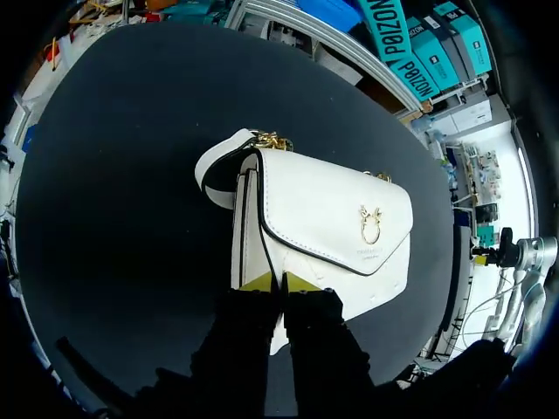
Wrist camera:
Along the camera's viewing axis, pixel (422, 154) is 438 millimetres out.
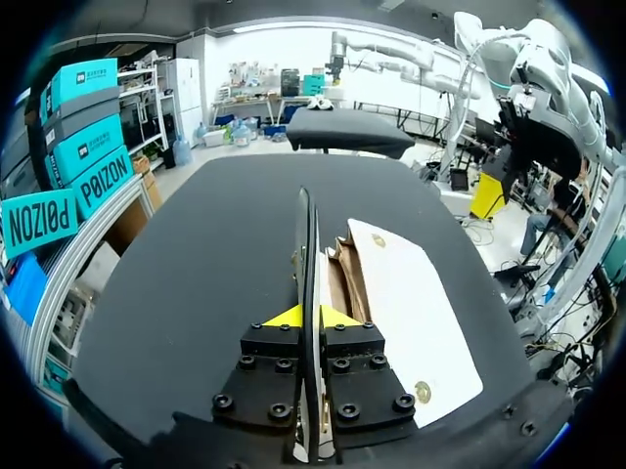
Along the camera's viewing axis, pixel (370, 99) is 3795 millimetres out.
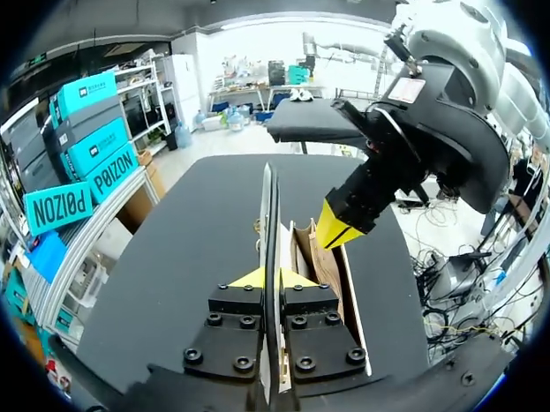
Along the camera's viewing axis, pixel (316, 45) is 850 millimetres out.
